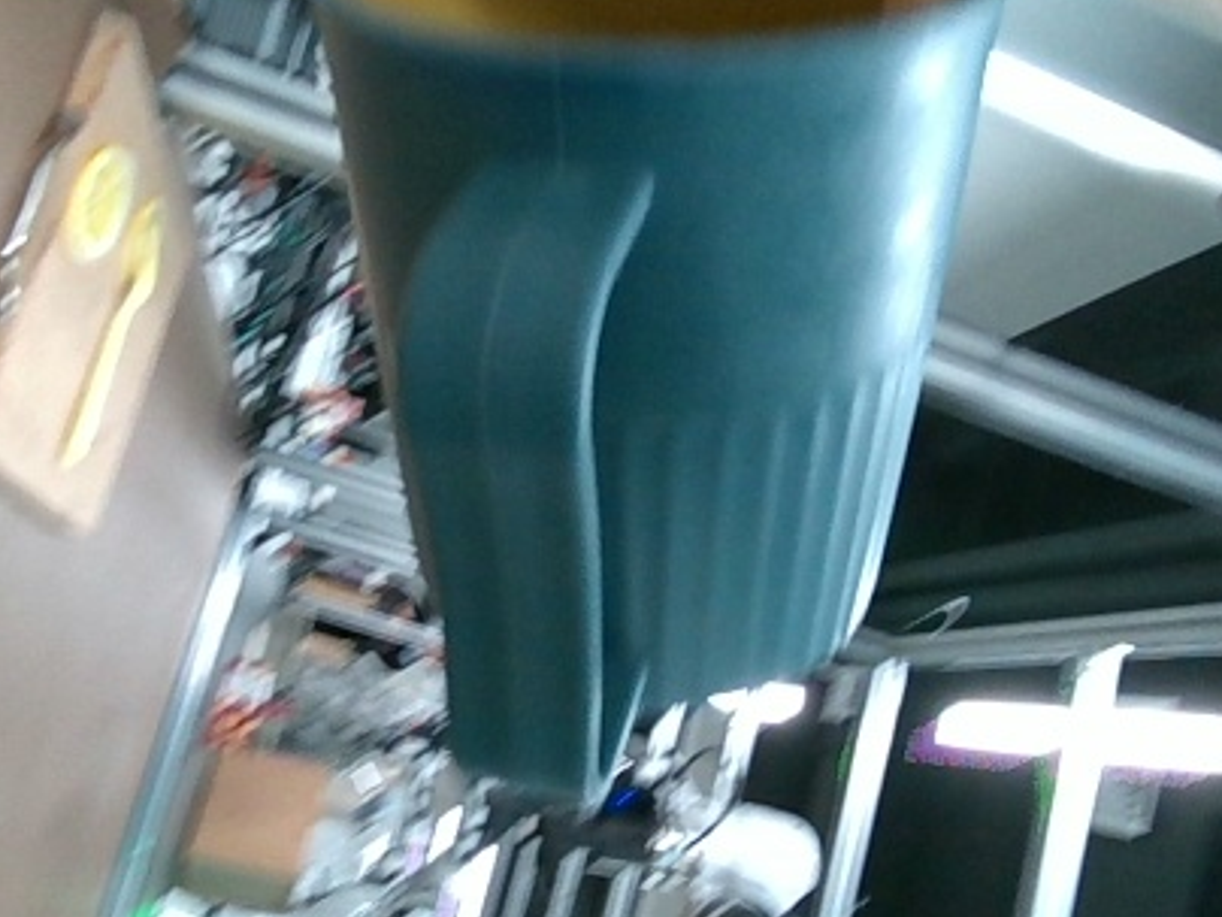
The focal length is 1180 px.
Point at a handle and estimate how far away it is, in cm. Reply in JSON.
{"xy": [518, 264], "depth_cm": 13.4}
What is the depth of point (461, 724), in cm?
16.5
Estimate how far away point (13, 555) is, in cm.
75.4
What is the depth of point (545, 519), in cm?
14.3
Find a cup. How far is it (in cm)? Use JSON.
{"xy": [654, 155], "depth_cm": 13.7}
